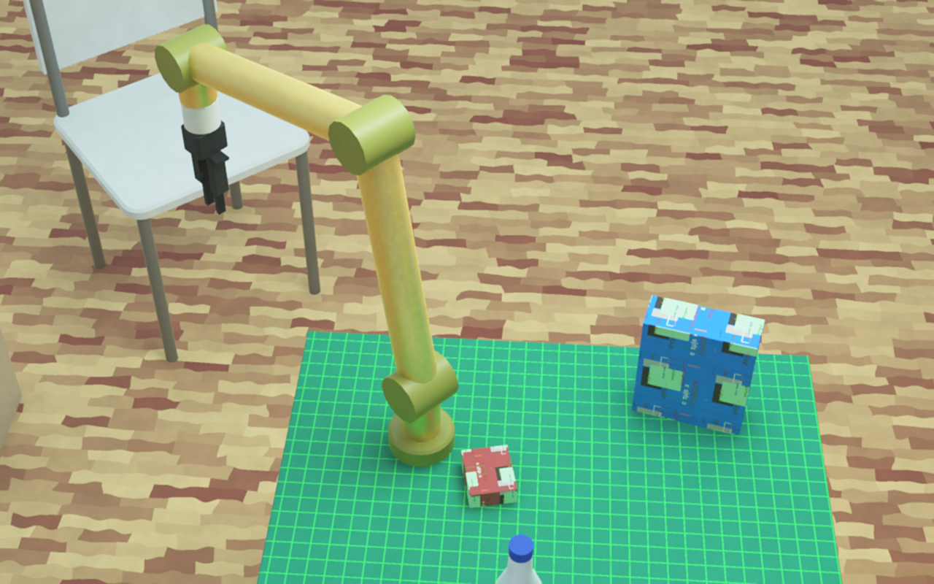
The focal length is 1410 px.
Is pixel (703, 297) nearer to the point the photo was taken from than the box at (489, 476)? No
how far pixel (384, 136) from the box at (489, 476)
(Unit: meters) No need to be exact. Around 0.6 m
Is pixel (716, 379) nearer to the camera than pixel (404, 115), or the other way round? Pixel (404, 115)
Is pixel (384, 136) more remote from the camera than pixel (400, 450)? No
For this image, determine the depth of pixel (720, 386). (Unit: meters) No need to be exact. Around 2.1 m
